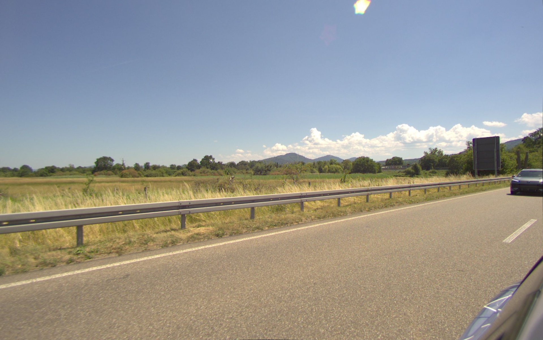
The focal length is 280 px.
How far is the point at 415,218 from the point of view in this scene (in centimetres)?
834

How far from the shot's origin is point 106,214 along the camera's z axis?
5416 millimetres

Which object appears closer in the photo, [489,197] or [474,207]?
[474,207]

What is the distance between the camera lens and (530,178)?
16.3 meters

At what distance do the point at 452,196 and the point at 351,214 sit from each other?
30.5 ft

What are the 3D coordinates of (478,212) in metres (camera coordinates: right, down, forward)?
(7.01, 1.47, 9.34)

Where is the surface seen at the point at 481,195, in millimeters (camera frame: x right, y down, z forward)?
(11510, 1500, 15153)

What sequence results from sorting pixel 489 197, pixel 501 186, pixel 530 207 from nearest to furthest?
pixel 530 207, pixel 489 197, pixel 501 186

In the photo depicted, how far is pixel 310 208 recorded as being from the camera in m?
9.80

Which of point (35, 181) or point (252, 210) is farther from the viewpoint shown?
point (35, 181)

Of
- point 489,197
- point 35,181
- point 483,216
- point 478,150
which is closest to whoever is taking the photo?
point 483,216

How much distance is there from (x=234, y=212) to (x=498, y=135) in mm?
34274

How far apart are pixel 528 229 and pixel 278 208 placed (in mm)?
6977

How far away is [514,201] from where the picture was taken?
12.7 m

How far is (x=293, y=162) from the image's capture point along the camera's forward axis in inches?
1015

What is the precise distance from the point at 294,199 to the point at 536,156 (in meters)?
94.4

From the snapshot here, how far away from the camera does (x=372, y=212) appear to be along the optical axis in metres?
9.55

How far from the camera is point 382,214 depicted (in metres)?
8.95

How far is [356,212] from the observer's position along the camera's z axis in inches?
372

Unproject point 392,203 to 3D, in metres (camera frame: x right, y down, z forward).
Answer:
(5.06, 1.43, 11.42)

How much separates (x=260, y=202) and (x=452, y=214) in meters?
6.16

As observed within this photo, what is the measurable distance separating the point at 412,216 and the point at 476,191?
13166 millimetres

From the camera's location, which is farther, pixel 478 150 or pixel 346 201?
pixel 478 150
